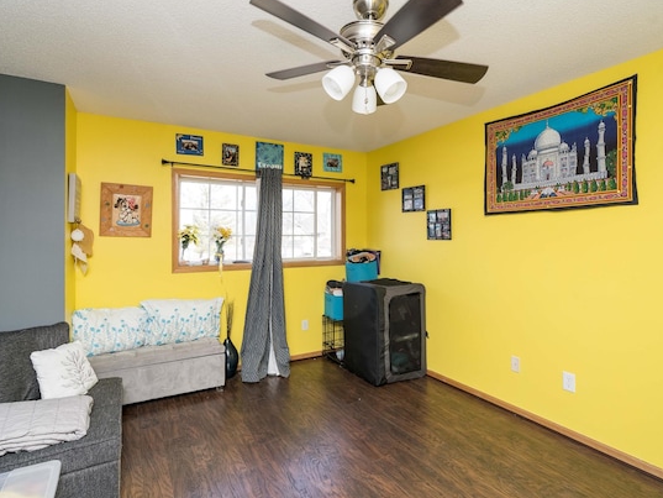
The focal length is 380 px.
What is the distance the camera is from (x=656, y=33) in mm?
1929

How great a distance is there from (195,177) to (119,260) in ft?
3.46

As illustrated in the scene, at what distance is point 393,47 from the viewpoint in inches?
57.8

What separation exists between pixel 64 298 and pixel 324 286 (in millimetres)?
2471

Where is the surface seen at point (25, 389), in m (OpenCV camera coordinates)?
(-1.78, 0.82, 2.28)

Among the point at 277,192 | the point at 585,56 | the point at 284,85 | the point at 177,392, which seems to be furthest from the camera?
the point at 277,192

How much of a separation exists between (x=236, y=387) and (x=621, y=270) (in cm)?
321

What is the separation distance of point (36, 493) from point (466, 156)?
137 inches

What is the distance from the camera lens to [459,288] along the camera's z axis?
3436mm

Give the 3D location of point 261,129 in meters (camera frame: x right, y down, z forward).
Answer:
(-0.69, -1.18, 3.75)

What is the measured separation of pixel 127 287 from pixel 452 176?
3.18m

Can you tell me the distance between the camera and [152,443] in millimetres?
2594

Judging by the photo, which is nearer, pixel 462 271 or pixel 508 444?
pixel 508 444

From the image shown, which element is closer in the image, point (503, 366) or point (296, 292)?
point (503, 366)

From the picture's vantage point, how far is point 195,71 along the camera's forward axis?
250cm

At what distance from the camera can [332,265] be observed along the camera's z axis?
4.53 m

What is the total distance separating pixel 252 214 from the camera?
13.7ft

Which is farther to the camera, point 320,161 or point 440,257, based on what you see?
point 320,161

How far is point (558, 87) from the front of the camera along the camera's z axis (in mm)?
2609

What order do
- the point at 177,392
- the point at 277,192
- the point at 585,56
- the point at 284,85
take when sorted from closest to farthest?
the point at 585,56
the point at 284,85
the point at 177,392
the point at 277,192

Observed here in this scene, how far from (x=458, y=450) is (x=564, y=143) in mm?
2206

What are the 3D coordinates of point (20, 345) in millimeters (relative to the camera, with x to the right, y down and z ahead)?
(-1885, 584, 2387)

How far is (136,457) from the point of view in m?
2.42
